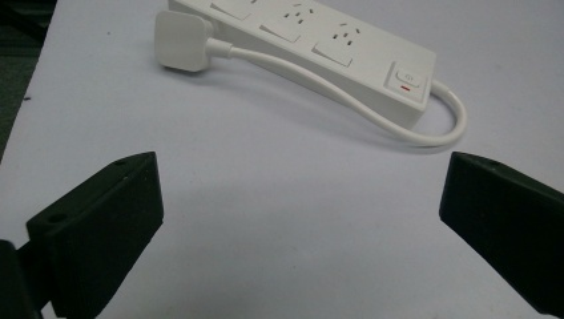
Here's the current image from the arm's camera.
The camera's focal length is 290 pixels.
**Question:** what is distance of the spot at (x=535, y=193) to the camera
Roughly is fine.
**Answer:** roughly 0.07 m

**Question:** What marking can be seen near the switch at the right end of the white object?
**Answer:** There is a small red mark just below the switch.

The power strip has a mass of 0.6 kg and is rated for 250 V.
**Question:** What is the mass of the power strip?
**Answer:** 0.6 kg

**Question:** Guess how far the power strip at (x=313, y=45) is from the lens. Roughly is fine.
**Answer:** roughly 0.22 m

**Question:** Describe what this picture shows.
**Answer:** A white power strip with its cord and plug lies on a pale tabletop, with two black gripper fingers in the foreground.

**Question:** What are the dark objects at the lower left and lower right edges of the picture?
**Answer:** They are the black fingers of a gripper.

